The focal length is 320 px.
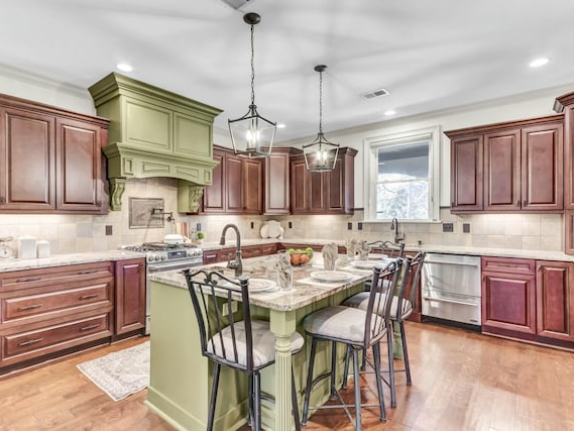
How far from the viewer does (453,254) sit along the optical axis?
3.79m

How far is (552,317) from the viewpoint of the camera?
325cm

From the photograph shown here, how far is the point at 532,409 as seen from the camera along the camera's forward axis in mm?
2243

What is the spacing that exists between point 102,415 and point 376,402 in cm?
188

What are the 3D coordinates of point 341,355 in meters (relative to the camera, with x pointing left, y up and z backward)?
(-0.43, -1.11, -2.57)

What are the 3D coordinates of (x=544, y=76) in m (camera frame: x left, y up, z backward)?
(-2.71, 1.47, -3.46)

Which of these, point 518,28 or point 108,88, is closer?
point 518,28

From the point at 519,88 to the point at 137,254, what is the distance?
4.71m

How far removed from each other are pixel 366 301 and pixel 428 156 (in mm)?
3088

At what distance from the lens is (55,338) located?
9.49 ft

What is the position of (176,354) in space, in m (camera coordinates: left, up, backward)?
(0.70, -0.88, -2.02)

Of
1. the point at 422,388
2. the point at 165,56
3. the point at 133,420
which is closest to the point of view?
the point at 133,420

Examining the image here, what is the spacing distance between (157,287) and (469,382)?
2.50 m

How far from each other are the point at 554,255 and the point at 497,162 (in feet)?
3.81

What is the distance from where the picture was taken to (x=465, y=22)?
253 cm

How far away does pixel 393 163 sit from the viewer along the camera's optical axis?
199 inches

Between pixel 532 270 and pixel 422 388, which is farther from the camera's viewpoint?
pixel 532 270

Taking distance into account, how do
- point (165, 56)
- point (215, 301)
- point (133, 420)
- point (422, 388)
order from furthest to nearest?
point (165, 56) > point (422, 388) > point (133, 420) > point (215, 301)

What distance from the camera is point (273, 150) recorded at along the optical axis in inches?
219

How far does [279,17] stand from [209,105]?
6.92 feet

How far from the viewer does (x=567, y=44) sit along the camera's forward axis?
2.84m

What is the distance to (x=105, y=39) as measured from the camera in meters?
2.68

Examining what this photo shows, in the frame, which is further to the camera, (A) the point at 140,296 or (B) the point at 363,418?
(A) the point at 140,296
